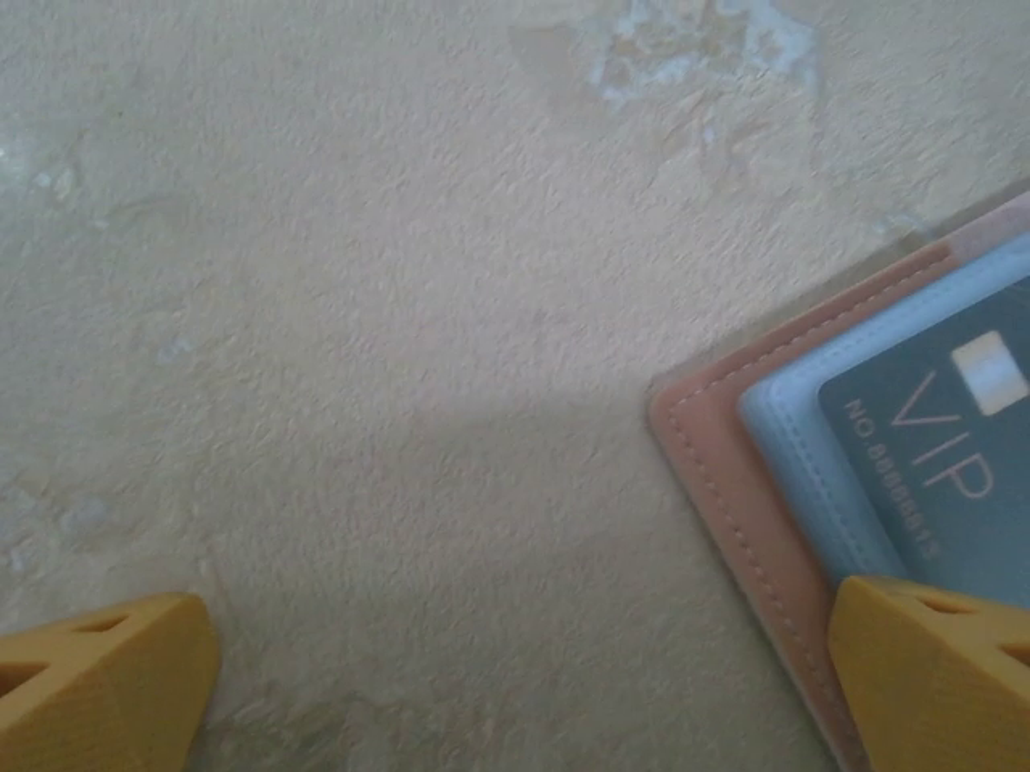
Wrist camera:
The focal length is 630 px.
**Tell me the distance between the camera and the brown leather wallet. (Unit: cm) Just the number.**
10.3

